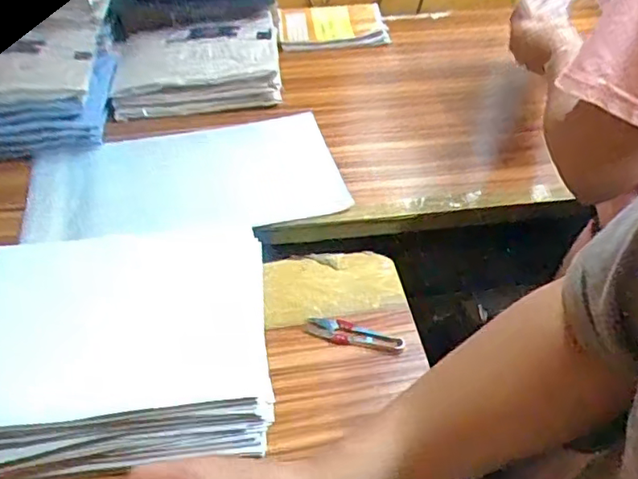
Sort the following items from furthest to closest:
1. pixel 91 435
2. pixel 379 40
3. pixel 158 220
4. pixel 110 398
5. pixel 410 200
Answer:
pixel 379 40 > pixel 158 220 > pixel 410 200 > pixel 110 398 > pixel 91 435

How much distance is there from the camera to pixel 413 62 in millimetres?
1051

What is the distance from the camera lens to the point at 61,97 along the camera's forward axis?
750 millimetres

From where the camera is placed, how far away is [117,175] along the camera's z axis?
2.664ft

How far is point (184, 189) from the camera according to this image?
0.855 metres

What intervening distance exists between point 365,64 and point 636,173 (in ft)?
1.981

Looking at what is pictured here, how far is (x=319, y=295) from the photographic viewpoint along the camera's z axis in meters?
0.646

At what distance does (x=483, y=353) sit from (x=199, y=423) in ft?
0.760

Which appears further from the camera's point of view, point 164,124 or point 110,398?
point 164,124

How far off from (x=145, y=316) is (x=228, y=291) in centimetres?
9.1

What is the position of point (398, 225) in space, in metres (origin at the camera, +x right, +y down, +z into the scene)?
(0.103, -0.018, 0.764)

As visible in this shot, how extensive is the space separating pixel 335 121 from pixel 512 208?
11.71 inches

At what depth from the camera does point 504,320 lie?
402 millimetres

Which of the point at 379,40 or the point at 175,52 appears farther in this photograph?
the point at 379,40

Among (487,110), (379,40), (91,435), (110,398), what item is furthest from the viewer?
(379,40)

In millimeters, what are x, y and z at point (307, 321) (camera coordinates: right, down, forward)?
(-12, 87, 625)

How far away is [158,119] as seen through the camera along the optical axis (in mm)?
885

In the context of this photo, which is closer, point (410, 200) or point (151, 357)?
point (151, 357)

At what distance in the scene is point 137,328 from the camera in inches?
24.55

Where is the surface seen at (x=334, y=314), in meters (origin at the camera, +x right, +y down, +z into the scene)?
(0.017, 0.081, 0.635)

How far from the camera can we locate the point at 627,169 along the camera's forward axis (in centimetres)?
51.8

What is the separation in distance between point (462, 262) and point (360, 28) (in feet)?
1.802

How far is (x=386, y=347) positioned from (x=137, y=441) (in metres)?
0.250
